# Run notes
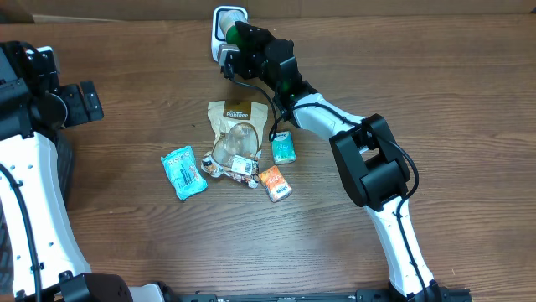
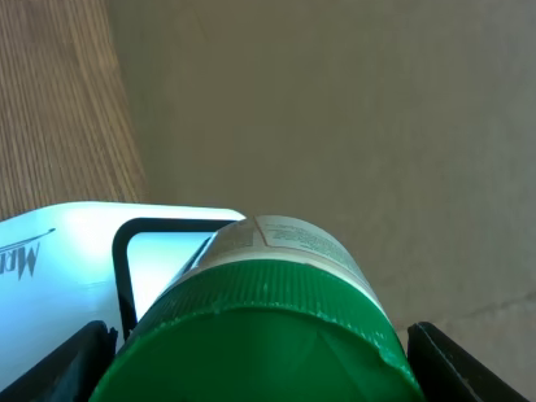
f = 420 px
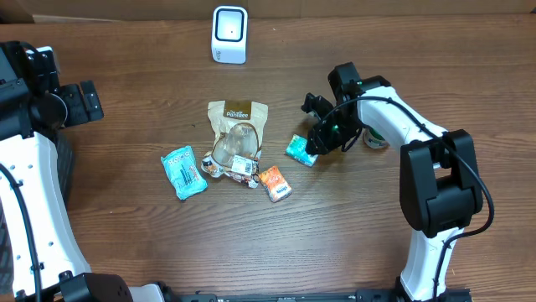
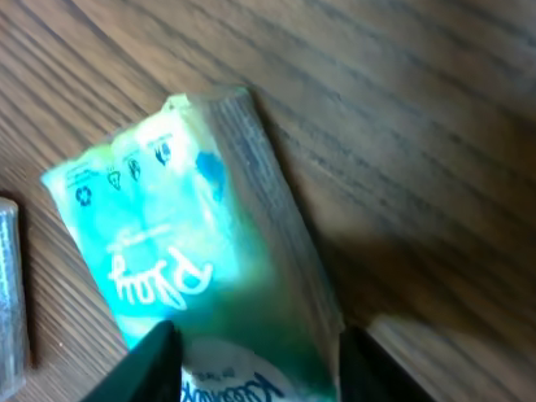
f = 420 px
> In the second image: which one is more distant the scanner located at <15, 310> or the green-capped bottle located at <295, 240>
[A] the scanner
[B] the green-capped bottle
A
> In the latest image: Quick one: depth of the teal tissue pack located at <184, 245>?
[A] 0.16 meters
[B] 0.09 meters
B
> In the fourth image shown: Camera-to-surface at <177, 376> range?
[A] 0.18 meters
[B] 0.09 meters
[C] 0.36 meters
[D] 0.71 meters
B
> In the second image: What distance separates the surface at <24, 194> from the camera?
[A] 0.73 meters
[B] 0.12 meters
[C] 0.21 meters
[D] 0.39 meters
C
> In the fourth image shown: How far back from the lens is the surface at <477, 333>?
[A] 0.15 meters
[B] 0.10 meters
B
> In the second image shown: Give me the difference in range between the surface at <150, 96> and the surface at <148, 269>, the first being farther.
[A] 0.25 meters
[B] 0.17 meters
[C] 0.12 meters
B
